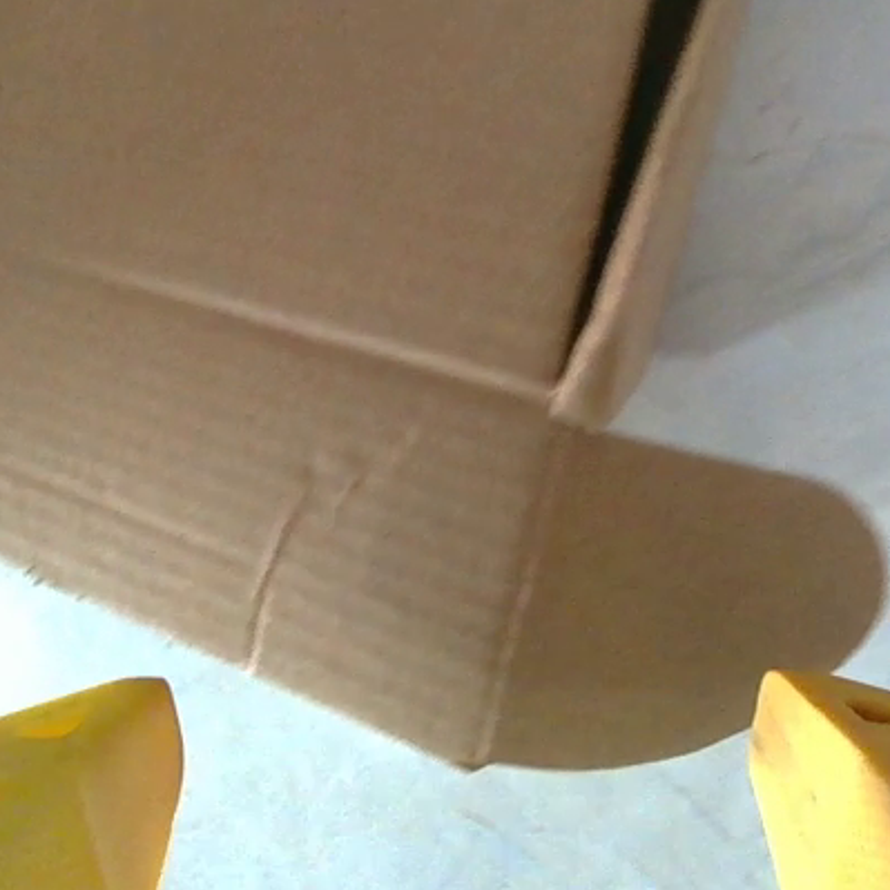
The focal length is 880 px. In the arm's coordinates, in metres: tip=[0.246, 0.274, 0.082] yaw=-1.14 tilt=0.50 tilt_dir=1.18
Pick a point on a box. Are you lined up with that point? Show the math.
Box: at (224, 239)
Where the gripper would land: (507, 667)
Offset right in the picture ≈ -0.039 m
Offset up in the picture ≈ 0.053 m
Picture right, in the arm's axes = (cos(yaw), sin(yaw)) = (cos(-1.14), sin(-1.14)) = (0.418, -0.909)
Picture up, in the arm's axes = (-sin(yaw), cos(yaw)) = (0.909, 0.418)
Move = offset right × picture right + offset up × picture up = -0.039 × (0.418, -0.909) + 0.053 × (0.909, 0.418) = (0.032, 0.058) m
New position = tip + move = (0.246, 0.274) + (0.032, 0.058) = (0.278, 0.332) m
Length of the move = √(0.032² + 0.058²) = 0.066 m
Lined up (within 0.02 m)? 0.066 ≥ 0.02, so no
